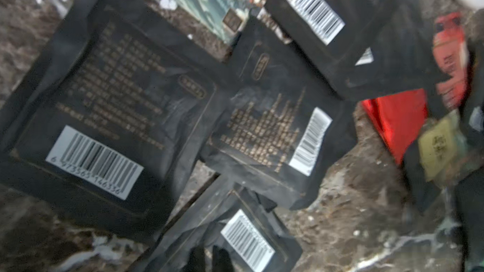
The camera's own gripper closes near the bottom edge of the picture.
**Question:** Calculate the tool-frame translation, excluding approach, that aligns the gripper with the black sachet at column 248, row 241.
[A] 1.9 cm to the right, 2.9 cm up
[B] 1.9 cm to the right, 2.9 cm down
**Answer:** [B]

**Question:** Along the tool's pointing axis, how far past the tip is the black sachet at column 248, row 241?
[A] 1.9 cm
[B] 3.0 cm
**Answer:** [B]

